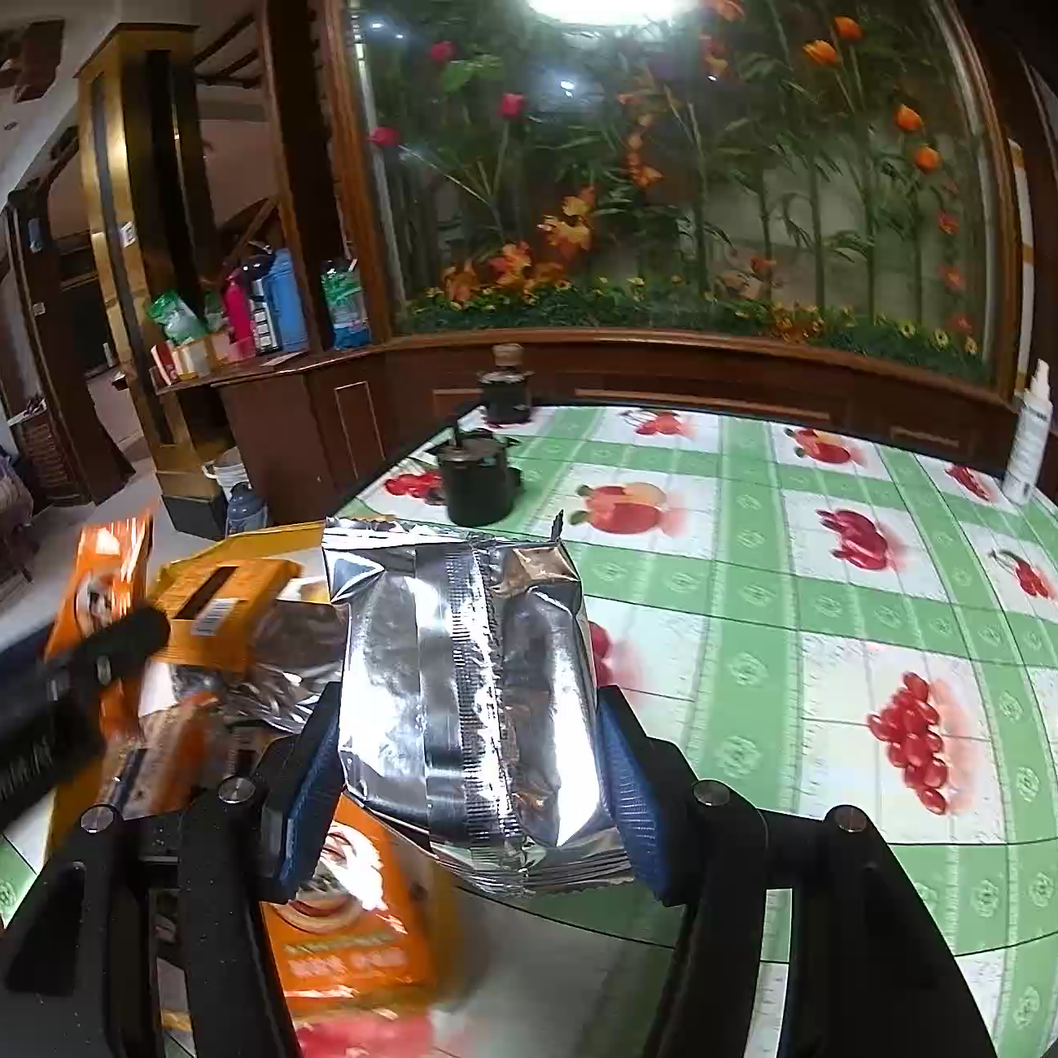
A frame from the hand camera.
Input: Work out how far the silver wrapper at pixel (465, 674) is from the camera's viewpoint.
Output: 10.4 cm
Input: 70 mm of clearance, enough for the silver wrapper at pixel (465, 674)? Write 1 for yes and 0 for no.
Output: 1
